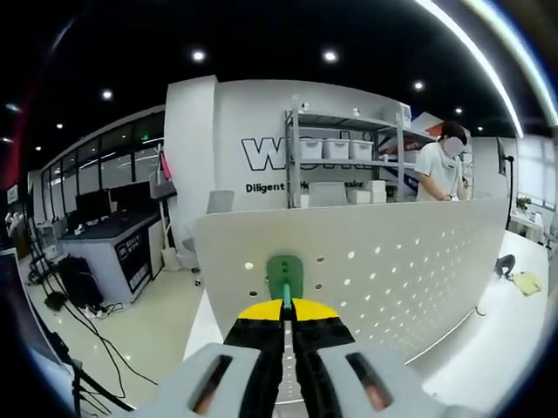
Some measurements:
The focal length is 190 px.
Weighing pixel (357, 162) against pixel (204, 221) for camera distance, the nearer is pixel (204, 221).
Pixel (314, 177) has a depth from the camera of 2.58 m.
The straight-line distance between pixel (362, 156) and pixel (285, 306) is 2.28 m.
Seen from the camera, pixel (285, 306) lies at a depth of 0.10 m.
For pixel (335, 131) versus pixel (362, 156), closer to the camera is pixel (362, 156).
